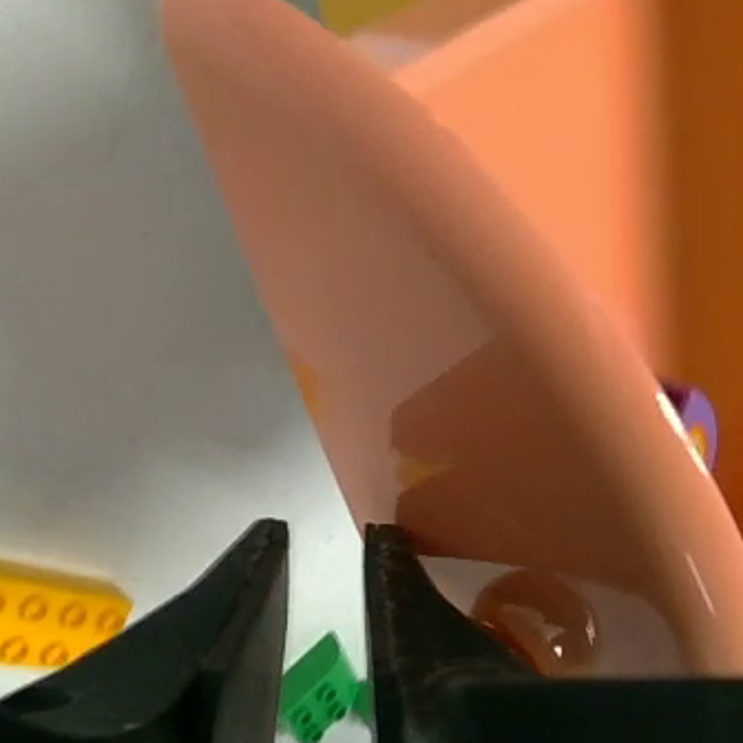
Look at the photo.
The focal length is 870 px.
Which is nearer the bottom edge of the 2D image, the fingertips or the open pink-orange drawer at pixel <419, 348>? the fingertips
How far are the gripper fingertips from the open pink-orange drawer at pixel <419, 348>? 0.05 meters
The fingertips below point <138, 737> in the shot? no
